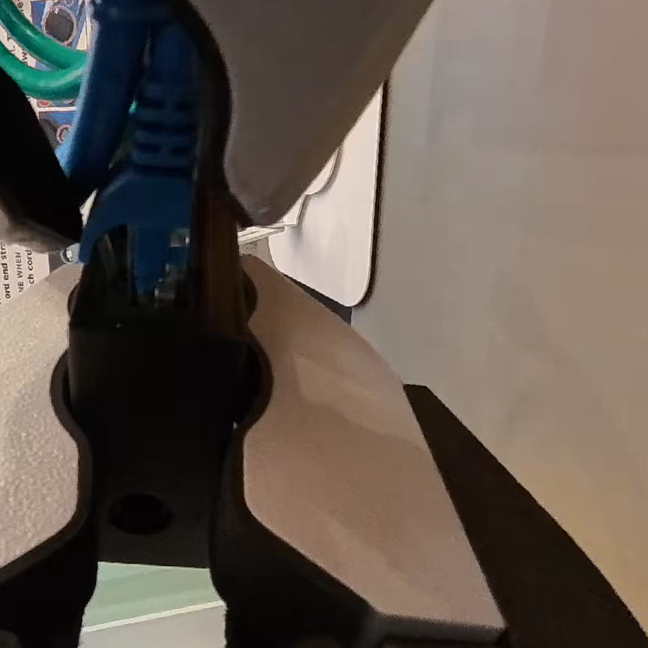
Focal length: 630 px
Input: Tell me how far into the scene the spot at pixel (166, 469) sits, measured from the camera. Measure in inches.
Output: 3.7 in.
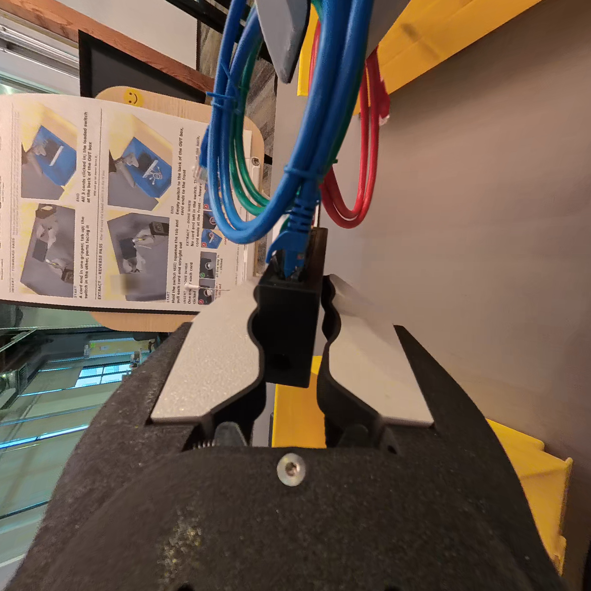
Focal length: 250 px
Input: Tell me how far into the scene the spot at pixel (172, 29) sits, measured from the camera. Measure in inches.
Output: 150.4 in.
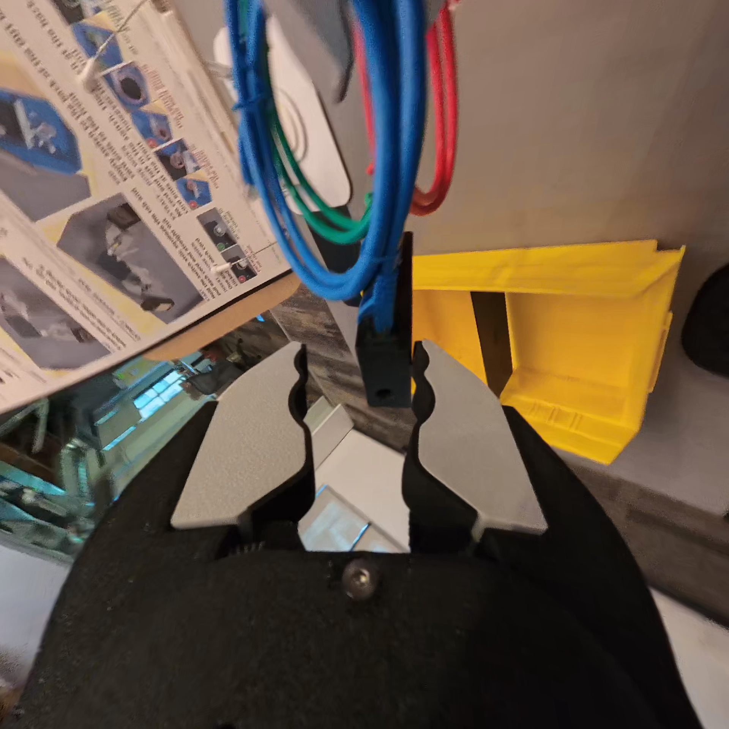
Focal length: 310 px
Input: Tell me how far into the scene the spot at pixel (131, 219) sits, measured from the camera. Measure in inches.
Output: 12.1 in.
